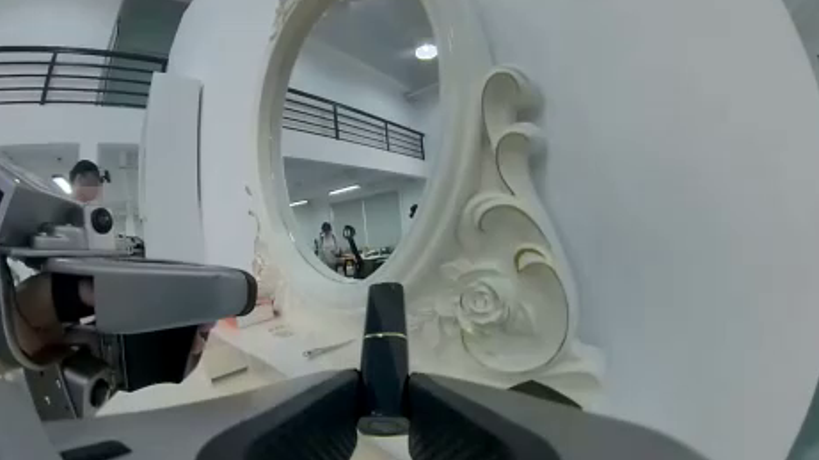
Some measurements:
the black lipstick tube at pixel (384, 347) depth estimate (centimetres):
11.3
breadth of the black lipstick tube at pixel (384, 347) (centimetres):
2.0
